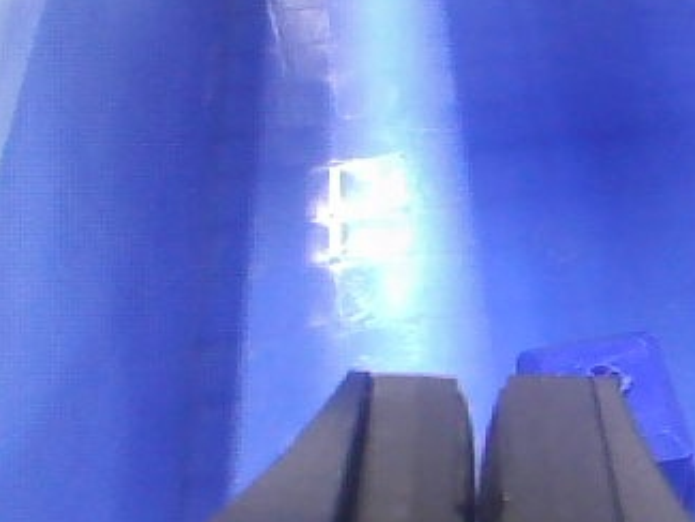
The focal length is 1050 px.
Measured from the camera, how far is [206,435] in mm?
401

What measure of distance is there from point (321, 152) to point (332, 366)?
12.5 centimetres

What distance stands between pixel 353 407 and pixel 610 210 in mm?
359

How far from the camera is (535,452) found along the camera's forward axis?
0.102 meters

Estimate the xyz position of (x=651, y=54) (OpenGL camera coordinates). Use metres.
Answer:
(0.153, 0.104, -0.515)

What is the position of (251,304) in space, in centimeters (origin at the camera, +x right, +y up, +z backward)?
(-3.9, -1.8, -44.2)

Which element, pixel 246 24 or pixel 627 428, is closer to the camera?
pixel 627 428

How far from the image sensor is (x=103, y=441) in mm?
326

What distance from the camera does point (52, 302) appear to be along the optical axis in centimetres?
30.1

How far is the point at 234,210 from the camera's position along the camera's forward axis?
1.572 feet

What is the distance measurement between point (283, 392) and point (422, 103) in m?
0.175

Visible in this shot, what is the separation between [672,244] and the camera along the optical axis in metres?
0.432

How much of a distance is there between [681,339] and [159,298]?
19.8 cm

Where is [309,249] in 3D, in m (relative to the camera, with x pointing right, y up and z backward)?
(-0.016, 0.005, -0.460)

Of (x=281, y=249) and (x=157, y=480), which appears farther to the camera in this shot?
(x=281, y=249)

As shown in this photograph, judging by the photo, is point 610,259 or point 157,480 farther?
point 610,259

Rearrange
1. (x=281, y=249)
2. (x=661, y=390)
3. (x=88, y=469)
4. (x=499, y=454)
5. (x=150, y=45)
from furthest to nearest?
(x=281, y=249) → (x=150, y=45) → (x=661, y=390) → (x=88, y=469) → (x=499, y=454)

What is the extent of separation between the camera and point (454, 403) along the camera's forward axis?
114 millimetres

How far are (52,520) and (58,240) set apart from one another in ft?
0.254

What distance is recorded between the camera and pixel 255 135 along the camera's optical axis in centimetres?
51.4

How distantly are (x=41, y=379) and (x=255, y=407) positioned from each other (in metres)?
0.129

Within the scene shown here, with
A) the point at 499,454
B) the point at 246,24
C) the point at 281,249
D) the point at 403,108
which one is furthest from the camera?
the point at 246,24

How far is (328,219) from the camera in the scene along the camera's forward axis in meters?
0.470
